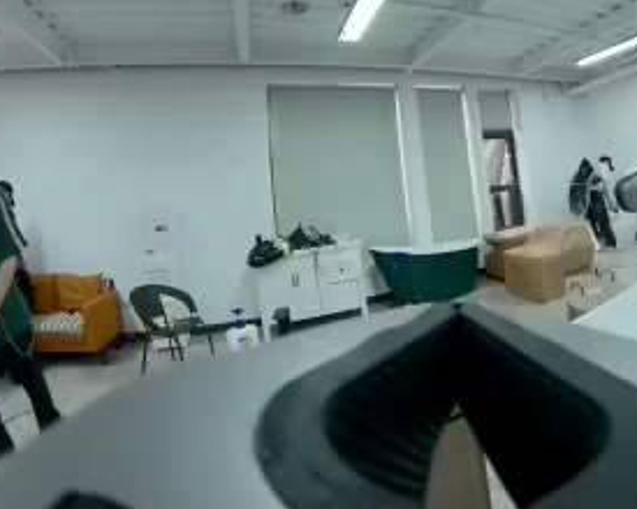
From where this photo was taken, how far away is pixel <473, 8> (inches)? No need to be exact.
Maybe 85in.
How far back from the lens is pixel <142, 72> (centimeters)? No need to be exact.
I'd estimate 332cm.
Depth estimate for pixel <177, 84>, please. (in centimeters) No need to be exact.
The depth is 340cm.
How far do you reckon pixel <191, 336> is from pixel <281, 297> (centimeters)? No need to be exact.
Best guess: 108cm.
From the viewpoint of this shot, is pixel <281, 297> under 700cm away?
Yes
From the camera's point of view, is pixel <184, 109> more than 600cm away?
No
